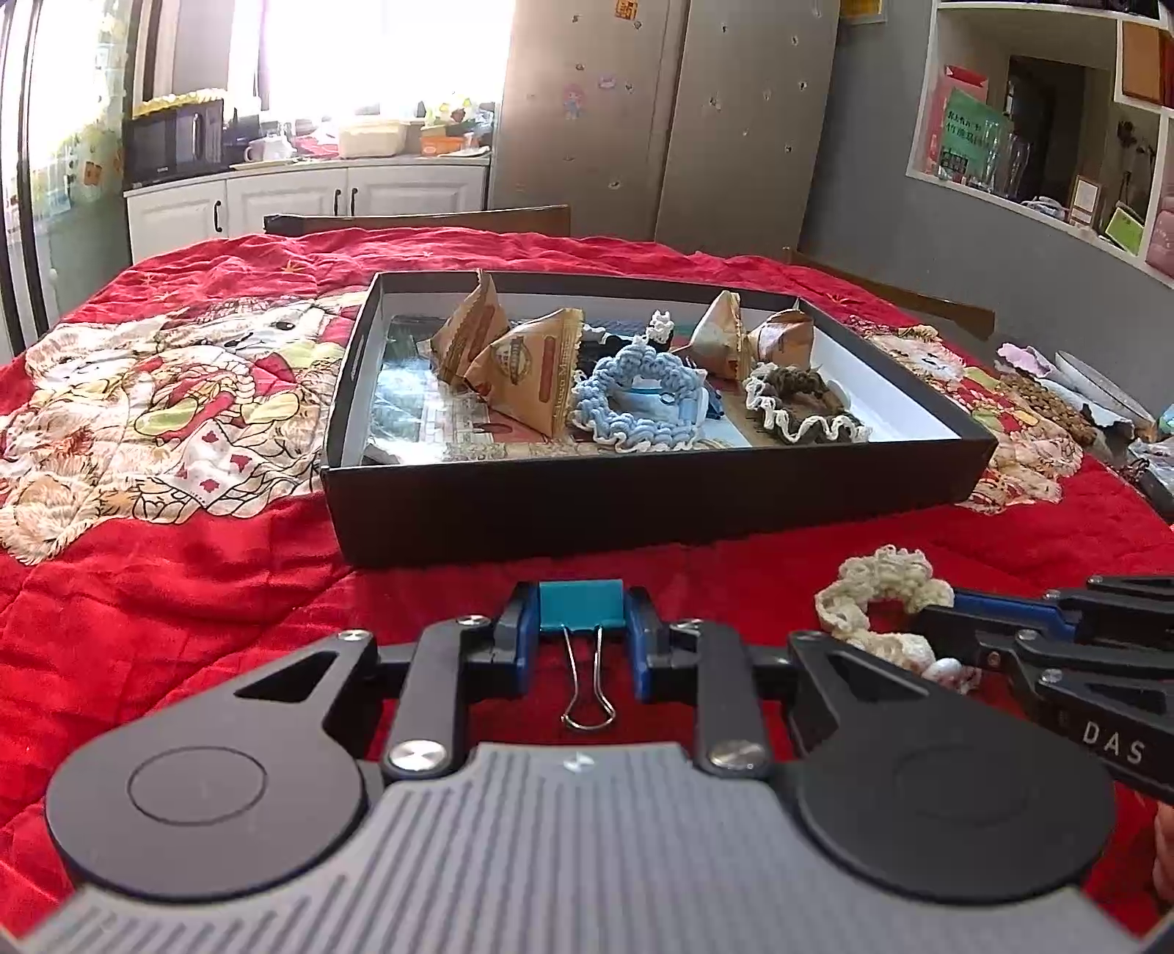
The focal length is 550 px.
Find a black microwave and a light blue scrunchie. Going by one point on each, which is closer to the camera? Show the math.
Black microwave: pixel (177, 140), depth ≈ 123.1 cm
Light blue scrunchie: pixel (629, 432), depth ≈ 23.6 cm
Comparison: 23.6 < 123.1
Answer: light blue scrunchie
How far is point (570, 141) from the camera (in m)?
1.232
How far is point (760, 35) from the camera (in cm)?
109.4
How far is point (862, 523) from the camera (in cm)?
22.6
